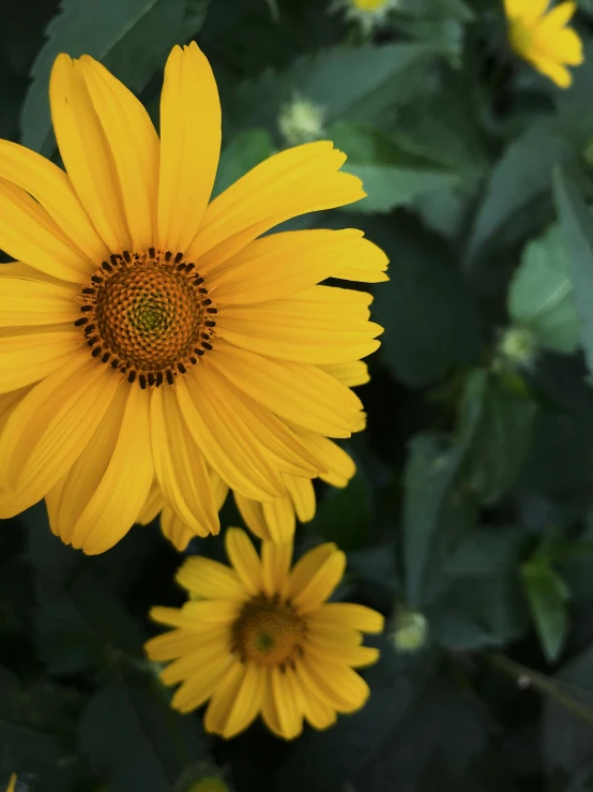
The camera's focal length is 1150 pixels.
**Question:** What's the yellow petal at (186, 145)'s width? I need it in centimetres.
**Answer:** My estimate is 0.8 cm.

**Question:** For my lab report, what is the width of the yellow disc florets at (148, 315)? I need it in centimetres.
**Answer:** 2.0 cm

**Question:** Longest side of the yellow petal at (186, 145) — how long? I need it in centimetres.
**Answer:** 3.0 cm or so.

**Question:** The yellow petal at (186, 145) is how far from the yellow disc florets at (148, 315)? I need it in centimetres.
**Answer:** Looks like 2.9 cm.

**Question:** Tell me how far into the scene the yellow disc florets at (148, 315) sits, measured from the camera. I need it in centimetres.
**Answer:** It's roughly 18.0 cm from the lens.

